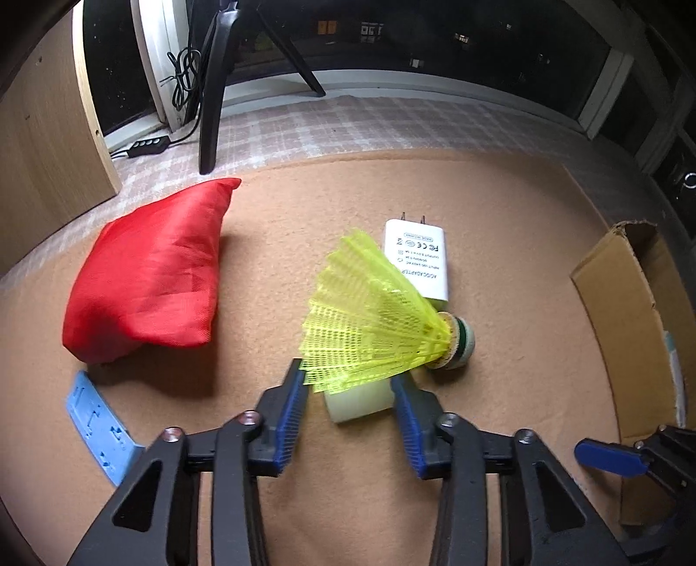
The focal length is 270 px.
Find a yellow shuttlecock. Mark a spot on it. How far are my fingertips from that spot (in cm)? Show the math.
Where the fingertips would meet: pixel (348, 365), depth ≈ 13.1 cm
Yellow shuttlecock: pixel (368, 327), depth ≈ 8.5 cm
Ahead = object depth - fingertip depth = 8.5 - 13.1 = -4.6 cm
Right of the fingertips ≈ 0.7 cm
Down from the fingertips ≈ -2.5 cm
Distance = sqrt(ahead^2 + right^2 + down^2) = sqrt((-4.6)^2 + 0.7^2 + (-2.5)^2) = 5.3 cm
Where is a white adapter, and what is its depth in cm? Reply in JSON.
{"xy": [414, 246], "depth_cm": 13.3}
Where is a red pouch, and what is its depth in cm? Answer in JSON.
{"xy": [146, 284], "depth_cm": 8.9}
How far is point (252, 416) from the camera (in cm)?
7.7
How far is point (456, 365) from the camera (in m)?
0.115
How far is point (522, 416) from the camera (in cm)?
11.6
